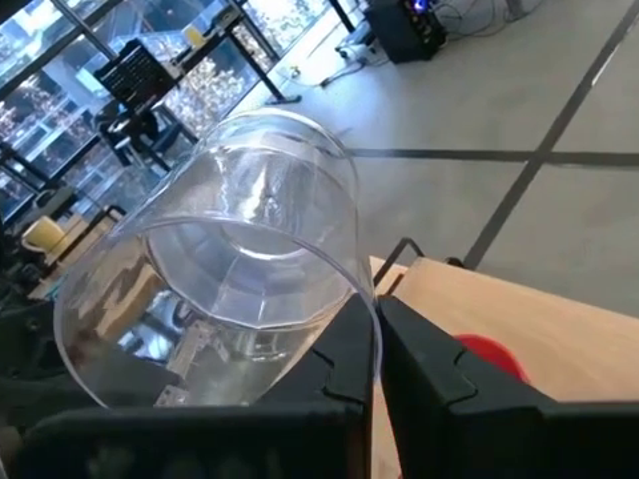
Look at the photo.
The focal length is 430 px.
Does the cup at pixel <218, 272> fall at a range of less than 10 centimetres from the camera? Reply YES or NO.
Answer:
NO.
Is the surface at <52, 137> further away from the camera than the surface at <455, 125>? Reply YES or NO.
Answer:
YES.
Work out how far the surface at <0, 109> is from the camera's viewpoint. Roughly is fine. Spell it out.
Answer:
Three hundred seventy-seven centimetres.
From where this photo was taken, how far away is the surface at <77, 152>? Roughly is fine. Spell it out.
Answer:
Four hundred one centimetres.
Can you measure the surface at <77, 152> to the cup at pixel <218, 272>? Roughly is fine. Spell it out.
Answer:
Four hundred forty-eight centimetres.
How far would I have to move to get from the surface at <455, 125> to the surface at <155, 52> in a straight line? Roughly is fine. Spell it out.
Answer:
Two hundred eighty-nine centimetres.
Which is closer: the surface at <294, 37>, the surface at <196, 393>?
Answer:
The surface at <196, 393>.
